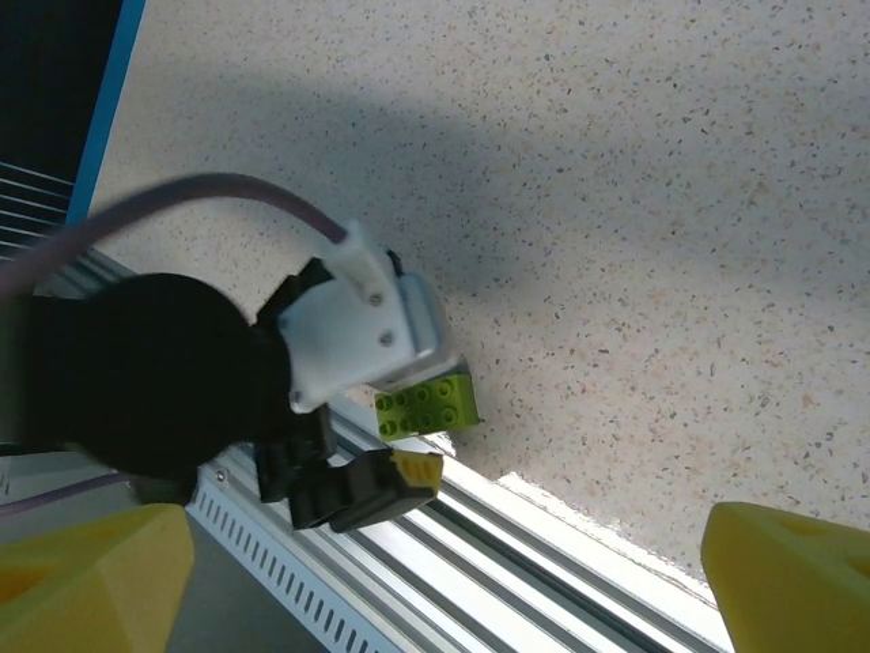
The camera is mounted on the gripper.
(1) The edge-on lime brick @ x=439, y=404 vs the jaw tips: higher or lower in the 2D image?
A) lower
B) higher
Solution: B
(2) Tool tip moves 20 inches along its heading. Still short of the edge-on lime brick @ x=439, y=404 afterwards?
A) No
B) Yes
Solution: A
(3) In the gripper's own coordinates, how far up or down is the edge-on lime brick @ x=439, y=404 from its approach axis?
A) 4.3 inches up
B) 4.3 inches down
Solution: B
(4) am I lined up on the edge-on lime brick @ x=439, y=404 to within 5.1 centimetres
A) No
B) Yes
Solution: A
